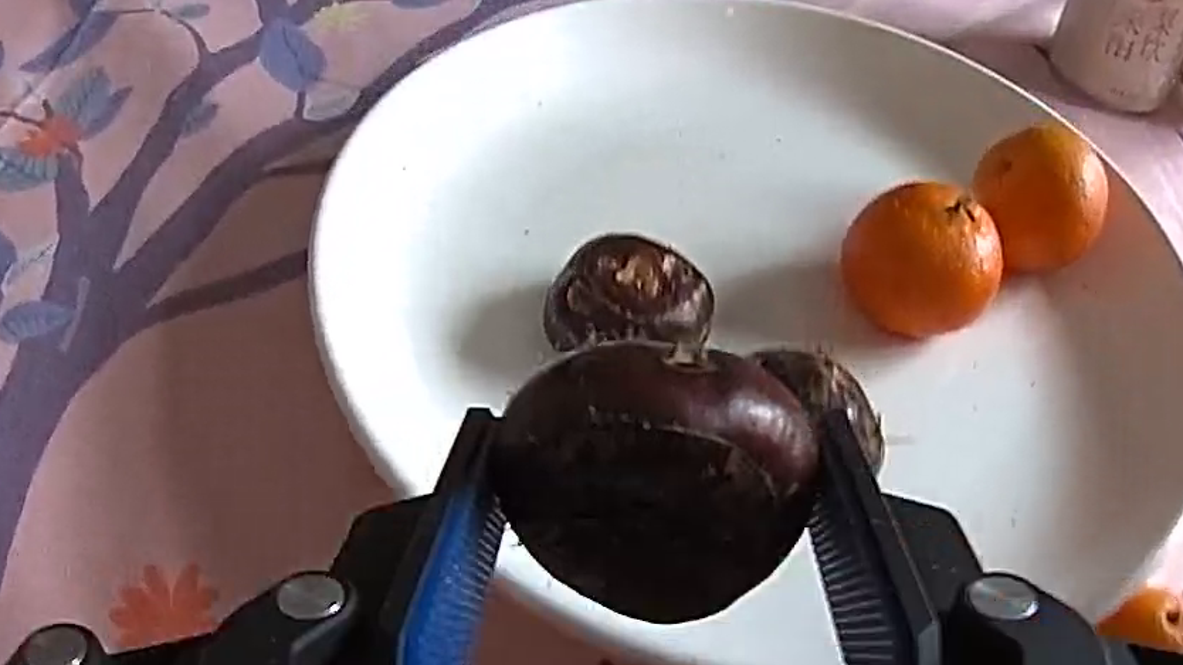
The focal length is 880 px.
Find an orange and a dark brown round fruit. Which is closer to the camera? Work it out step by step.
Orange: at (921, 254), depth ≈ 22.5 cm
Dark brown round fruit: at (653, 472), depth ≈ 9.9 cm
Comparison: 9.9 < 22.5
Closer: dark brown round fruit
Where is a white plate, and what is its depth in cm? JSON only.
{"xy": [724, 126], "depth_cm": 31.0}
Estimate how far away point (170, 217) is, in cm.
25.2
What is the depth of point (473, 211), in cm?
25.7
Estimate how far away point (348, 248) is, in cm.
21.1
